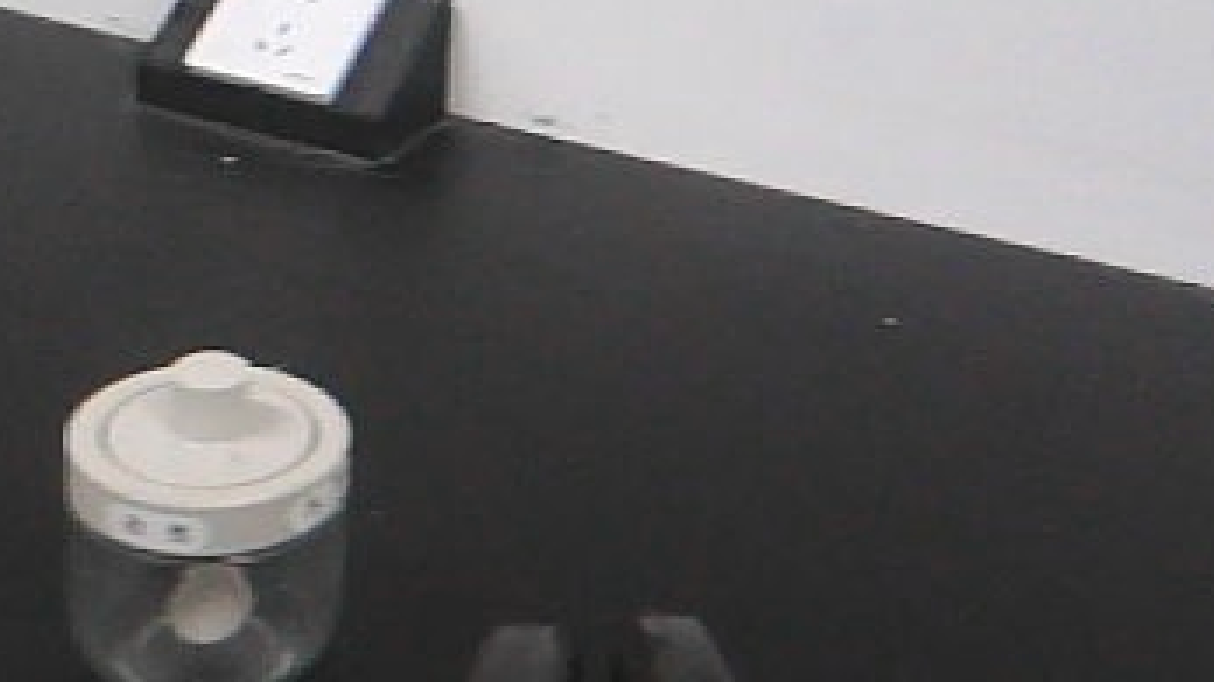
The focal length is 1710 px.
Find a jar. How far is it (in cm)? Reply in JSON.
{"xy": [201, 459], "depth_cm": 48.4}
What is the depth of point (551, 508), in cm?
62.9
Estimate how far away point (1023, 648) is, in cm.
58.5
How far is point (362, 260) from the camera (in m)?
0.789
